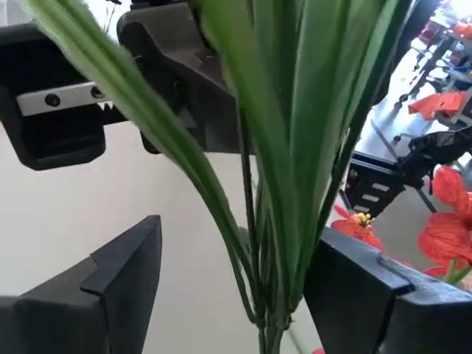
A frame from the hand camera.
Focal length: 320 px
From where the fingers are now, what move reaches the red bloom at (465, 234)? Give all three directions. Answer in cm. Tell me briefly.
=> Shift 7.6cm right, 0.5cm up and 0.8cm back.
